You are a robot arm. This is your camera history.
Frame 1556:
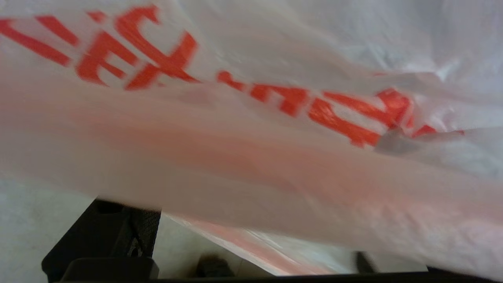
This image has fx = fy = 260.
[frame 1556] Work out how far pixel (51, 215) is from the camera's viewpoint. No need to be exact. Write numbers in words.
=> Forty-two centimetres
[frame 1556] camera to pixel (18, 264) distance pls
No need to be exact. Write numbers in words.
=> Forty-four centimetres
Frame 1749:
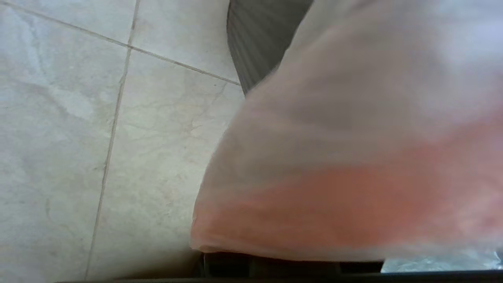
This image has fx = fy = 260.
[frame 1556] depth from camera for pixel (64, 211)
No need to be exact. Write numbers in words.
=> Forty-three centimetres
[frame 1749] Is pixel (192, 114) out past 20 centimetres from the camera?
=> Yep
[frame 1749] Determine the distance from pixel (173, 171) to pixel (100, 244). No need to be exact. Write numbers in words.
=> Twenty centimetres
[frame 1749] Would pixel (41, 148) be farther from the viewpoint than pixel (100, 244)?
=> Nope
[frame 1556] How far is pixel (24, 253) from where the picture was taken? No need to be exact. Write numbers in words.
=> Forty-three centimetres
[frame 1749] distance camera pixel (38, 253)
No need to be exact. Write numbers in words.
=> Forty-three centimetres
